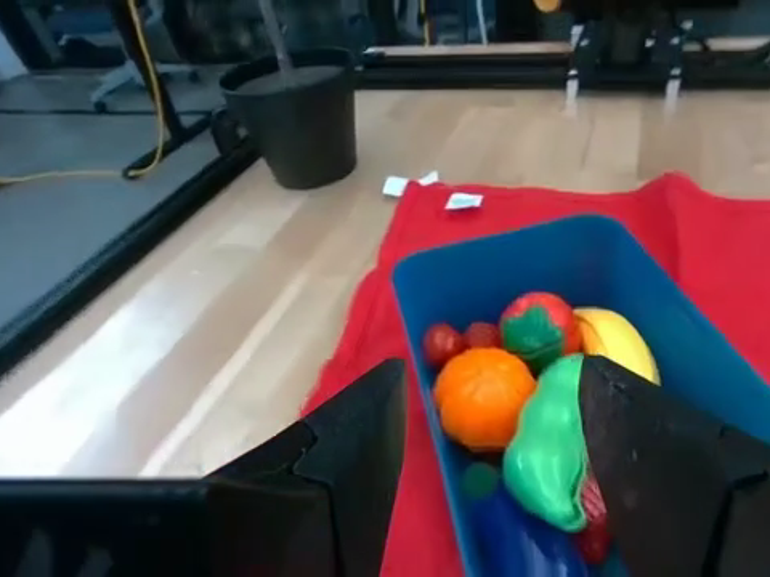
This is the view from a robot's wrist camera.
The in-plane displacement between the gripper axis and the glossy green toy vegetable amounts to 3 cm right and 7 cm down.
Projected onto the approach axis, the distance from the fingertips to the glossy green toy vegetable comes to 6 cm.
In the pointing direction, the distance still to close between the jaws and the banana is 14 cm.
